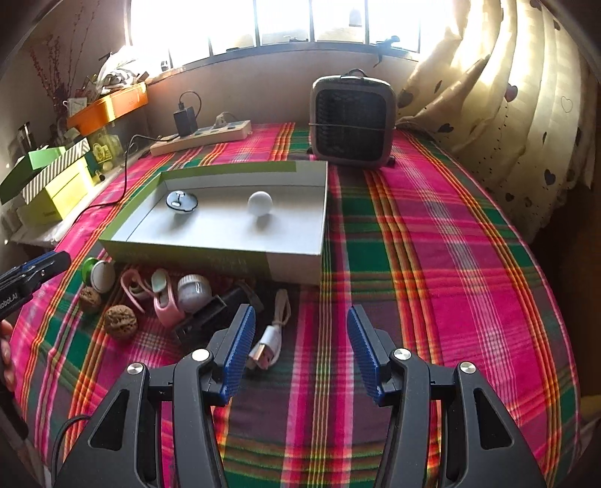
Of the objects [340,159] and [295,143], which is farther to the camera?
[295,143]

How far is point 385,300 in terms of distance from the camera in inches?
6.56

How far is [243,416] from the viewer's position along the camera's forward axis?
11.4cm

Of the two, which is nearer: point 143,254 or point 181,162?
point 143,254

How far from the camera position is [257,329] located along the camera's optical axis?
158 millimetres

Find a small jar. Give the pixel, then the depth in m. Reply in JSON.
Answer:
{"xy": [194, 291], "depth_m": 0.152}

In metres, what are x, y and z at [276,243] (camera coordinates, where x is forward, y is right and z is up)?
(0.214, -0.021, 0.008)

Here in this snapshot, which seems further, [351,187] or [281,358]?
[351,187]

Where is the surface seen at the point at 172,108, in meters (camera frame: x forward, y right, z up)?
(0.523, -0.382, 0.435)

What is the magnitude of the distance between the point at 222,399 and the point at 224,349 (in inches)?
0.82

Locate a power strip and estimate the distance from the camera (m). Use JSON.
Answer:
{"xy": [203, 137], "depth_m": 0.432}

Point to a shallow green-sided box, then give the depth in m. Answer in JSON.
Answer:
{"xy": [210, 259], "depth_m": 0.173}

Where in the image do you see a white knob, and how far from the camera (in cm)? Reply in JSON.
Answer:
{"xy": [260, 204], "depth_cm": 22.9}

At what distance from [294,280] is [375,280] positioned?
6.5 cm

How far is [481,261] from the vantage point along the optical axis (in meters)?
0.184

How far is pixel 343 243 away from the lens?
21.1 cm

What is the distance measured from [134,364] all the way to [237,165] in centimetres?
25.2

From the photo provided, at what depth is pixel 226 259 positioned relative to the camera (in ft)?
0.554

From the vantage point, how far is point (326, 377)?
0.131 m

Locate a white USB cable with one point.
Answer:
(269, 338)

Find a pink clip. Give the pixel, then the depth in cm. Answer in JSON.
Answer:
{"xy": [165, 300], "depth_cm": 15.6}

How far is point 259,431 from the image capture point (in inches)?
4.22

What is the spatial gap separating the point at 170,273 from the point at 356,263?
171 millimetres
